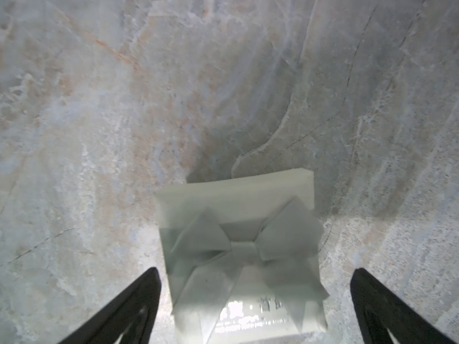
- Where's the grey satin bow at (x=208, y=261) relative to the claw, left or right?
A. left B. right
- A.
